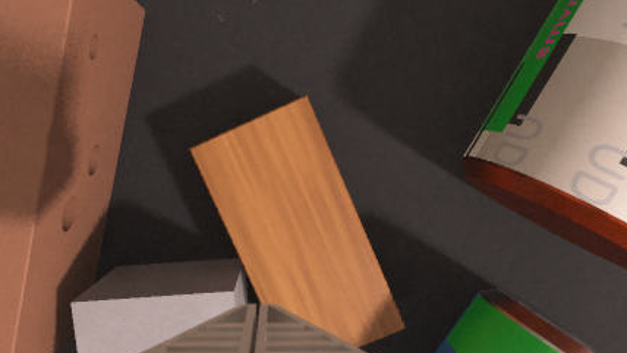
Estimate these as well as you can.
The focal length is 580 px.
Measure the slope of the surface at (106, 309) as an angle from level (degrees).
0°.
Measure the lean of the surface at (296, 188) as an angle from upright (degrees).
90°.
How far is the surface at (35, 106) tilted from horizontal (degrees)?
0°.
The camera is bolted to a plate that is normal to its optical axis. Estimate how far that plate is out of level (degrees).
5°.
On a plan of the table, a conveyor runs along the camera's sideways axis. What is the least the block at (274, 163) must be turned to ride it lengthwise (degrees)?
66°.
